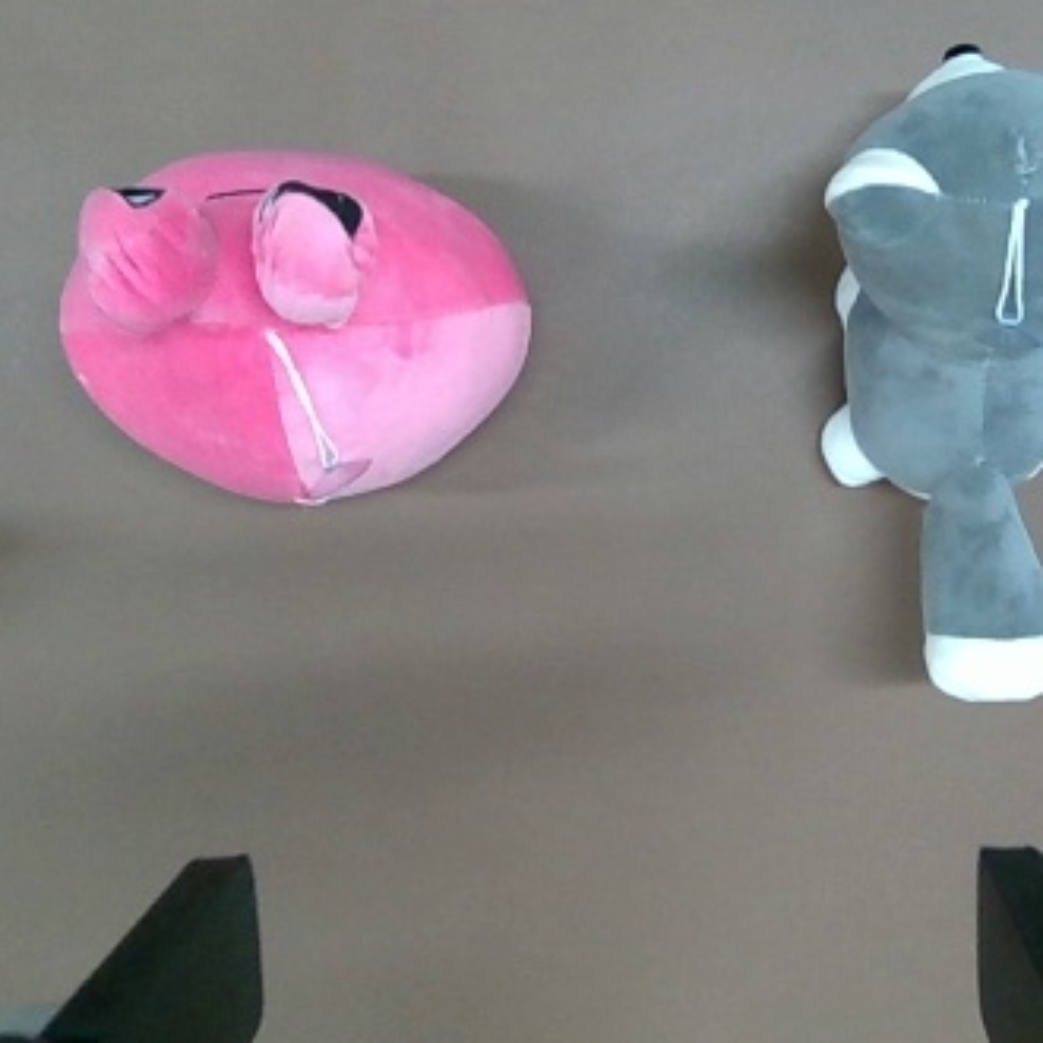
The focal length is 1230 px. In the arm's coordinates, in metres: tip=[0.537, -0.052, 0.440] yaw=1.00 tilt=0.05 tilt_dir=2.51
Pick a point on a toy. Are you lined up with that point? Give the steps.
Toy: at (295, 327)
Where the gripper would land: (667, 491)
Error right in the picture: about -0.132 m
Error up in the picture: about 0.079 m
Picture right, in the arm's axes = (cos(yaw), sin(yaw)) = (cos(1.00), sin(1.00)) = (0.540, 0.841)
Picture up, in the arm's axes = (-sin(yaw), cos(yaw)) = (-0.841, 0.540)
Move = error right * picture right + error up * picture up = -0.132 * (0.540, 0.841) + 0.079 * (-0.841, 0.540) = (-0.138, -0.068) m
Target = tip + move = (0.537, -0.052) + (-0.138, -0.068) = (0.399, -0.120) m
Length of the move = sqrt((-0.138)^2 + (-0.068)^2) = 0.154 m
Lined up (within 0.02 m)? 0.154 >= 0.02, so no
